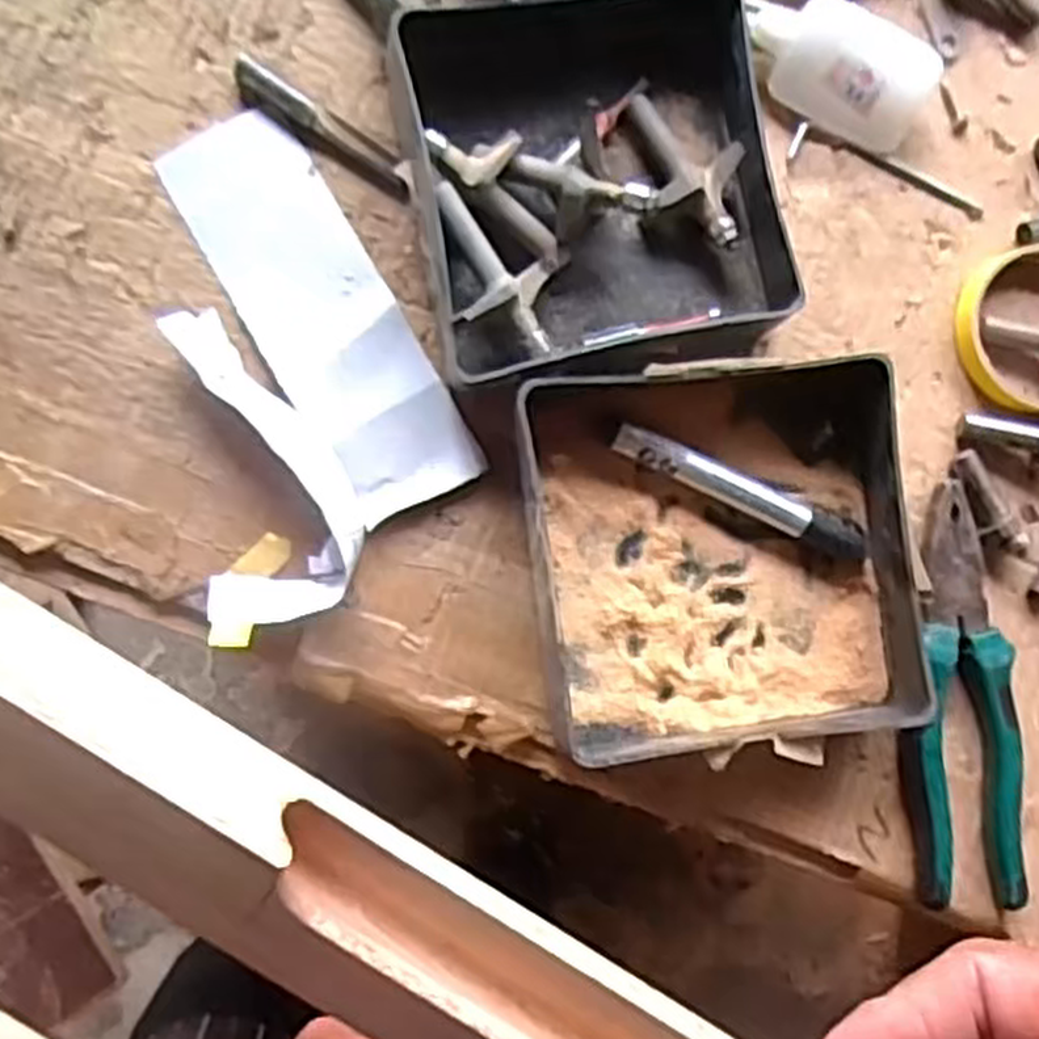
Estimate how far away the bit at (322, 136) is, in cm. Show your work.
Edges: (233, 71), (409, 186)
True span across the line of sight: about 9.7 cm
Span in the image = sqrt((409 - 233)^2 + (186 - 71)^2) = 210 px
Focal length: about 1020 px
Distance from the camera = focal length * true span / span in the image = 1020 * 9.7 / 210 = 47.1 cm
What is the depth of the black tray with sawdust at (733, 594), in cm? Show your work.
Edges: (694, 372), (741, 747)
True span across the line of sight: about 17.4 cm
Span in the image = sqrt((741 - 694)^2 + (747 - 372)^2) = 378 px
Distance from the camera = focal length * true span / span in the image = 1020 * 17.4 / 378 = 47.0 cm
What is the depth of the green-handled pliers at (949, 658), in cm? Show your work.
Edges: (939, 484), (949, 903)
True span across the line of sight: about 20.1 cm
Span in the image = sqrt((949 - 939)^2 + (903 - 484)^2) = 419 px
Distance from the camera = focal length * true span / span in the image = 1020 * 20.1 / 419 = 48.9 cm
